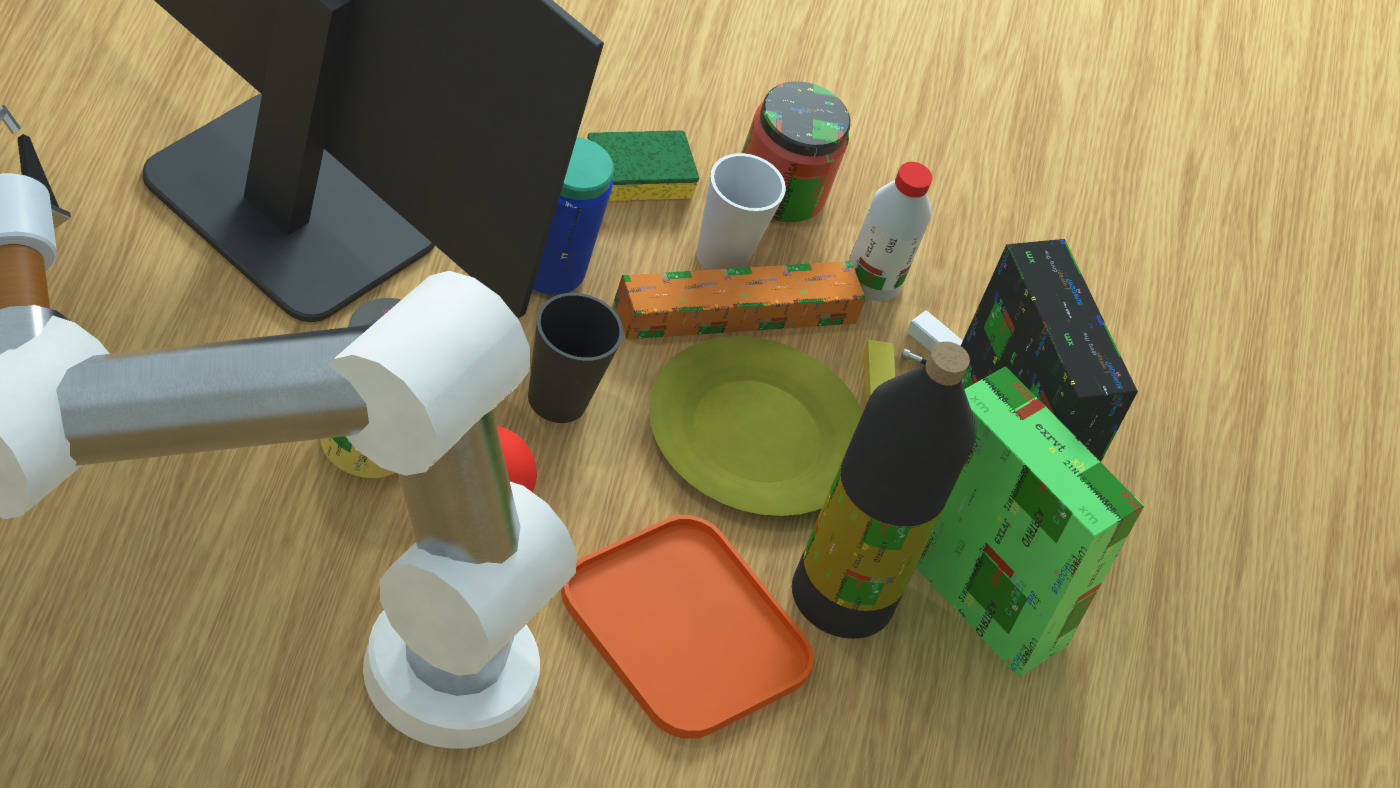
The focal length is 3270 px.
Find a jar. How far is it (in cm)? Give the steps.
Position in the image: (801, 144)
Opposite edges: (748, 134), (838, 168)
Span in pixels = sqrt((838 - 748)^2 + (168 - 134)^2) = 96 px
True span: about 8.6 cm
Distance = focal length * true span / span in pixels = 3270 * 8.6 / 96 = 292.9 cm
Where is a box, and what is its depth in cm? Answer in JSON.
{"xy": [1026, 527], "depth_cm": 258.3}
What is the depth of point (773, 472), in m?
2.743
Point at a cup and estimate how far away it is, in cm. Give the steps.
Position in the image: (571, 354)
Opposite edges: (535, 411), (595, 297)
Span in pixels = sqrt((595 - 535)^2 + (411 - 297)^2) = 129 px
True span: about 10.9 cm
Distance = focal length * true span / span in pixels = 3270 * 10.9 / 129 = 276.3 cm
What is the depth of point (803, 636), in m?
2.633
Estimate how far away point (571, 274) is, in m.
2.795
